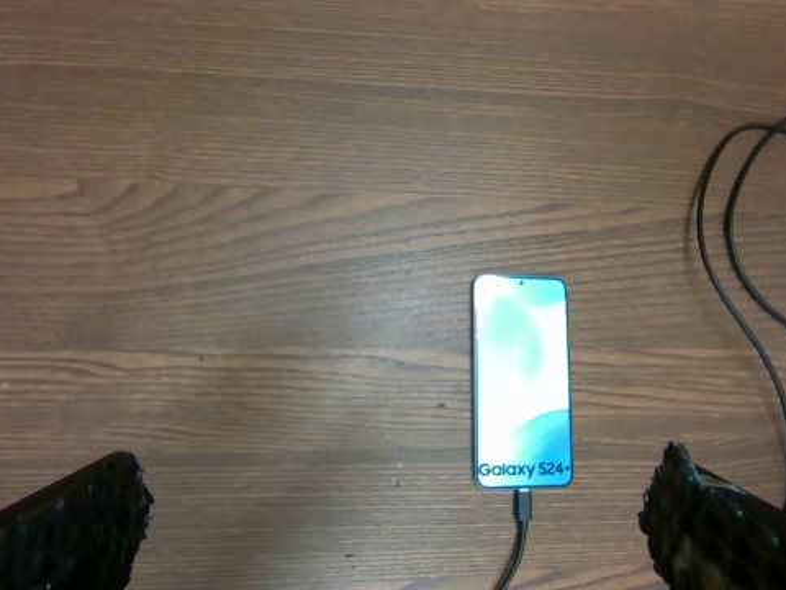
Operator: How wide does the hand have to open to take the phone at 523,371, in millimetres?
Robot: I'd put it at 75 millimetres.
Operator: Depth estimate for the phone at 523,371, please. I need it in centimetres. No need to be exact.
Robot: It's roughly 41 centimetres from the lens.
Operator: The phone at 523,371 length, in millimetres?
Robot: Roughly 159 millimetres.
